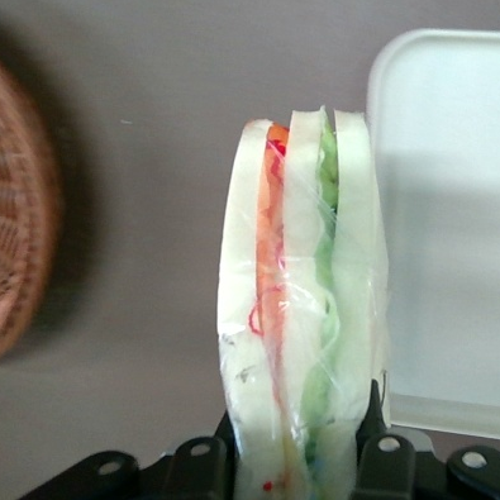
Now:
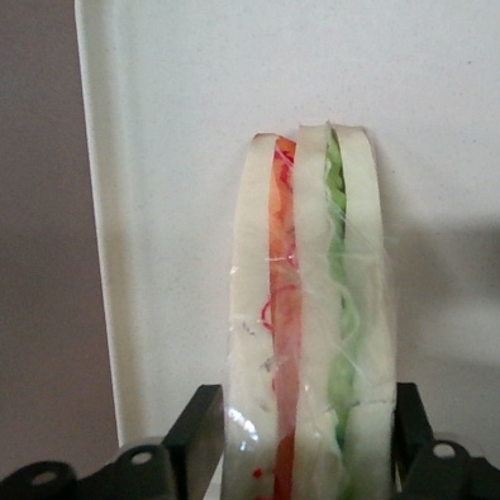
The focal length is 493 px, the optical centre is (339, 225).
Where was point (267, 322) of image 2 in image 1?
moved
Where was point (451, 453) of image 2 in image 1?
on the gripper
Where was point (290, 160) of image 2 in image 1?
moved
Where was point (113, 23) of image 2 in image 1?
[395, 90]
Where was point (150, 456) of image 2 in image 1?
on the gripper
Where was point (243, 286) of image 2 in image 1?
moved
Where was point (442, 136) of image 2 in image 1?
out of view
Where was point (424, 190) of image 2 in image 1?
out of view
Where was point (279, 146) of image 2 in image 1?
moved
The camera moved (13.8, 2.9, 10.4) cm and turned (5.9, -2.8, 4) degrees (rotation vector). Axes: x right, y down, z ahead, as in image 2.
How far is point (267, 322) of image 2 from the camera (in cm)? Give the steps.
In image 1: it moved, so can't triangulate
Depth by eye ≈ 13.9 cm
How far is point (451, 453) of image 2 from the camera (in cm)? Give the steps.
In image 1: it moves with the camera, so can't triangulate
Depth by eye ≈ 11.1 cm
